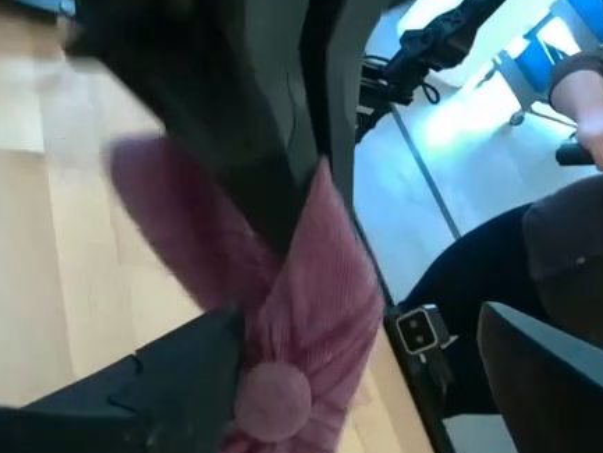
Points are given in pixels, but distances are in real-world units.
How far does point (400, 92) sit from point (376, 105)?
47 millimetres

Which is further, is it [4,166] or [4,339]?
[4,166]

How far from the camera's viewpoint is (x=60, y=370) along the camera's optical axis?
33.1 centimetres

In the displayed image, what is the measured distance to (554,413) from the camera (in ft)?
0.24

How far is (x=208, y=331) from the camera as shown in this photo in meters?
0.08

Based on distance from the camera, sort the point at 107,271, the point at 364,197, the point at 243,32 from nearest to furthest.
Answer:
1. the point at 243,32
2. the point at 107,271
3. the point at 364,197

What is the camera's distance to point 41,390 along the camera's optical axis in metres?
0.32

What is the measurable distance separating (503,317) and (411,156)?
2.20m

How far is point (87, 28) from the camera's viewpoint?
0.332 feet

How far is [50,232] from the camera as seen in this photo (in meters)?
0.39

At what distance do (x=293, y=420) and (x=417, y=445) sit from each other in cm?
43.7

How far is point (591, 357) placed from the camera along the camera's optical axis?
0.237 ft

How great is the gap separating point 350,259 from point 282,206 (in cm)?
2.1

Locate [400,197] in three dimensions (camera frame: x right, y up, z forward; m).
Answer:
(0.428, 0.125, 1.944)

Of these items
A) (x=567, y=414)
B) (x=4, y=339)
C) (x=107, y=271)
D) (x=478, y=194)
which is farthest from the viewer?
(x=478, y=194)

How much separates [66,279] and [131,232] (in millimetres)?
76

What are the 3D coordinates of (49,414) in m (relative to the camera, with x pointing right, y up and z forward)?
(-0.023, -0.017, 0.041)

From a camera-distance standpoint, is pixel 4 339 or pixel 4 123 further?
pixel 4 123

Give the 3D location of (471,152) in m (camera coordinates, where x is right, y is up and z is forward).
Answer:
(0.963, 0.417, 2.530)

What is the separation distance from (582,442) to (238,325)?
66 mm

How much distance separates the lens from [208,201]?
4.69 inches

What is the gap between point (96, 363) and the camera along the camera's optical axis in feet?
1.14

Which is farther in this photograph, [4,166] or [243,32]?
[4,166]
